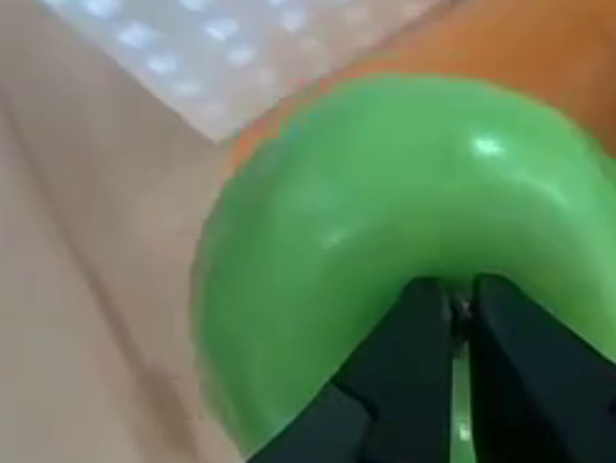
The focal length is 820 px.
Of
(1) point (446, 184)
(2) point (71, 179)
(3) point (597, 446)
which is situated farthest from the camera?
(2) point (71, 179)

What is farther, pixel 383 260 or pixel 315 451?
pixel 383 260

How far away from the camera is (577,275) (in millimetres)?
114

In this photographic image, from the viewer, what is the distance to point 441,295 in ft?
0.322

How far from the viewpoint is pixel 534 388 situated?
74 mm

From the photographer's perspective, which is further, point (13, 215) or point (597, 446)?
point (13, 215)

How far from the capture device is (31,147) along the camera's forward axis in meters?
0.339

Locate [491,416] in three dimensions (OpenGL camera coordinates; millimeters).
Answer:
(20, -20, -89)

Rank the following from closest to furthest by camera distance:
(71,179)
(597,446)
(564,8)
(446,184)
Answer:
(597,446) < (446,184) < (564,8) < (71,179)

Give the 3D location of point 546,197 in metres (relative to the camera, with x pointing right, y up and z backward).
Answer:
(0.034, 0.005, -0.114)

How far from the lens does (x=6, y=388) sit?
1.053ft

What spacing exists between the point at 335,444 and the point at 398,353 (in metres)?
0.018

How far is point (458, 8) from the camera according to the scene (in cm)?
29.9

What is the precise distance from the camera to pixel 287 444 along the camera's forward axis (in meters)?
0.066

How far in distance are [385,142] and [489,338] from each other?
4.0cm

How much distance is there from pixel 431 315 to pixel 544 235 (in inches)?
1.21

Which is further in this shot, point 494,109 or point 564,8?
point 564,8

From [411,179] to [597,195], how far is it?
0.028 metres

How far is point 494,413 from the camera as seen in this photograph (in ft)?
0.293

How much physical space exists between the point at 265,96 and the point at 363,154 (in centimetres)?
18.6

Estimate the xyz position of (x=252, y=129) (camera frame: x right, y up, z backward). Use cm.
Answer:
(-2.0, 3.9, -31.5)

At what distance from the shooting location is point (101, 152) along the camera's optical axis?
0.331 m

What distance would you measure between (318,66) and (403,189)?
0.190 m
